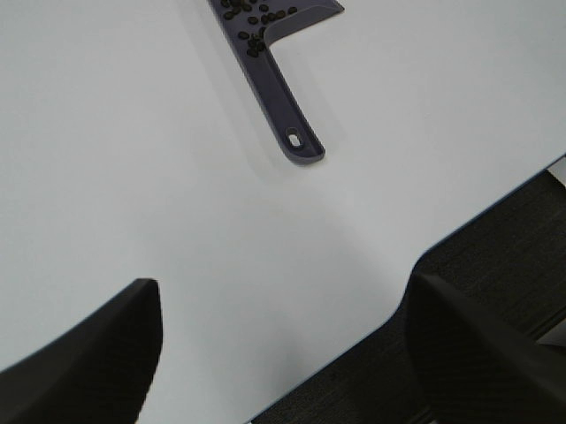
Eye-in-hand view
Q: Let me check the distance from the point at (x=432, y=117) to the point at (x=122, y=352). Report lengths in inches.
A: 13.2 inches
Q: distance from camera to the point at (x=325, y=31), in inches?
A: 16.3 inches
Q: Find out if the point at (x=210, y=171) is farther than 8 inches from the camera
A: Yes
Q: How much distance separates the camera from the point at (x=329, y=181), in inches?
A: 14.1 inches
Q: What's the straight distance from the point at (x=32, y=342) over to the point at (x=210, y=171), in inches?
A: 7.4 inches
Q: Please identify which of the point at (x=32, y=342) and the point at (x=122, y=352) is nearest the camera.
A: The point at (x=122, y=352)
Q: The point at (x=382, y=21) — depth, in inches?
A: 16.2 inches
